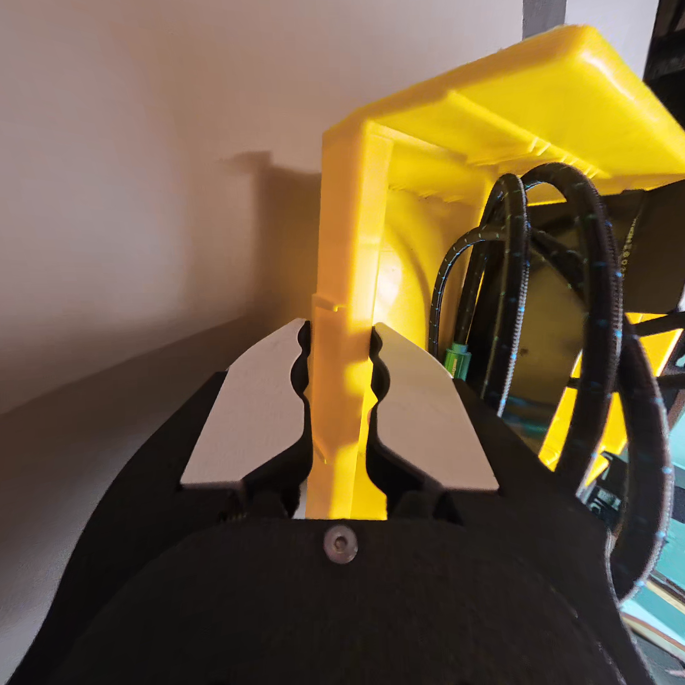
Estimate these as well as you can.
Prompt: The dark flat box at column 548, row 315 or the spot at pixel column 503, row 165, which one's closer?
[1] the spot at pixel column 503, row 165
[2] the dark flat box at column 548, row 315
Response: 1

Prompt: Which one is closer up, the yellow bin at column 518, row 93 or the green plug at column 458, row 361?
[1] the green plug
[2] the yellow bin
Response: 2

Prompt: how far the spot at pixel column 425, row 193 from the dark flat box at column 548, row 315
[1] 60 mm
[2] 98 mm
Response: 2

Prompt: Is it more than 200 mm from the camera to the spot at pixel column 553, row 256?
[1] No
[2] Yes
Response: 1

Prompt: What's farther from the viewpoint: the spot at pixel column 434, row 195 or the spot at pixel column 666, row 595?
[1] the spot at pixel column 666, row 595
[2] the spot at pixel column 434, row 195
Response: 1

Prompt: Give an estimate of the distance between the spot at pixel column 503, row 165 and the yellow bin at column 518, row 93.
[1] 29 mm
[2] 15 mm
[3] 56 mm
[4] 107 mm
Response: 3

Prompt: does the camera sit more than 110 mm from the spot at pixel column 427, row 5
[1] Yes
[2] No
Response: 1

Prompt: Give me the depth of the spot at pixel column 581, row 217.
[1] 41 mm
[2] 297 mm
[3] 153 mm
[4] 79 mm
Response: 4

